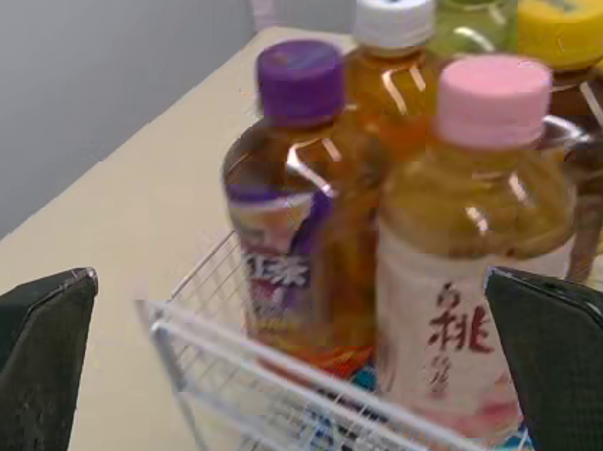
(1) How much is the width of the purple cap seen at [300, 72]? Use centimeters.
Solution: 3 cm
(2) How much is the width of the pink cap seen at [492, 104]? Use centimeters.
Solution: 3 cm
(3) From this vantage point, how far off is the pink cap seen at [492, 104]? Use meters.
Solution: 0.15 m
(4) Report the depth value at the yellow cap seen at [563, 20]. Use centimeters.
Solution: 18 cm
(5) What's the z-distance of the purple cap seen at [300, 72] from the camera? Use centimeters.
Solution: 18 cm
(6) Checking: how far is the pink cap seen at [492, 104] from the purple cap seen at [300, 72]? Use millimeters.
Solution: 59 mm
